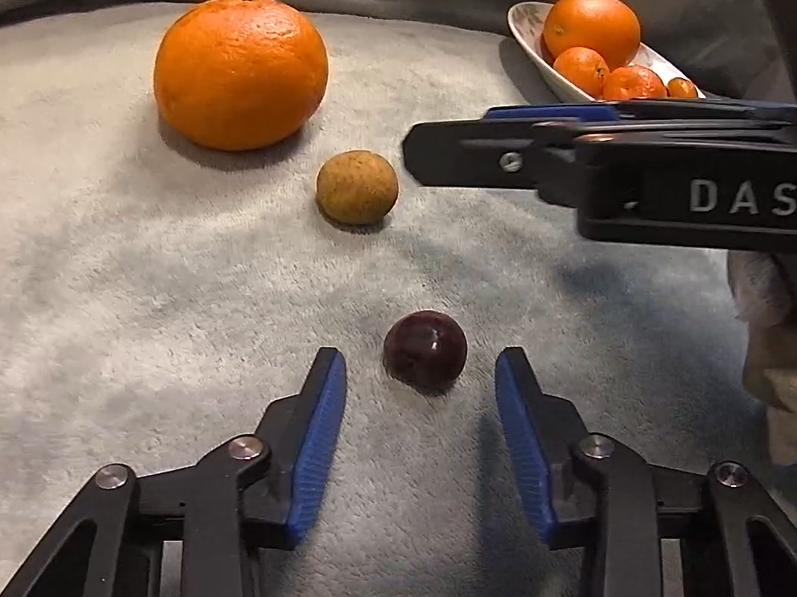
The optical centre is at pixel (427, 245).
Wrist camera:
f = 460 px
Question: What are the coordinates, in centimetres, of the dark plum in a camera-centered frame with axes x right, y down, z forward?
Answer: 0.1, 3.0, 12.3

